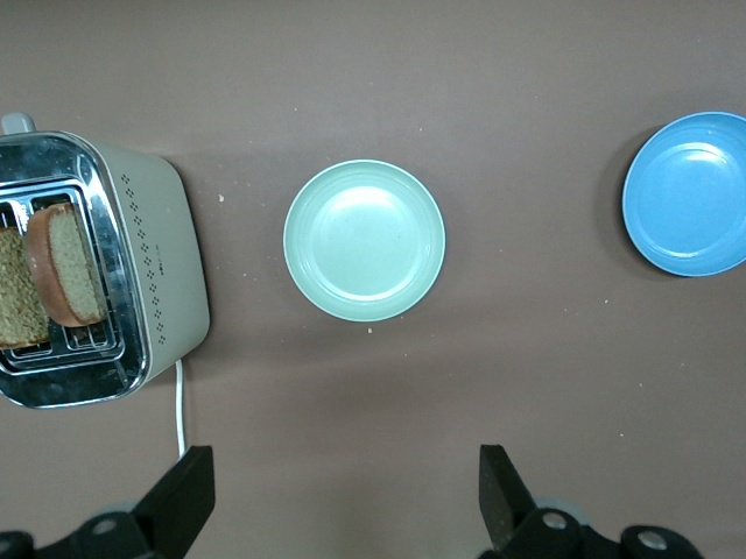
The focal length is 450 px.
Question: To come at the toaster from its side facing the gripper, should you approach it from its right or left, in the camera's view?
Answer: Right

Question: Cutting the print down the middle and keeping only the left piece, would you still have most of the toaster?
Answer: Yes

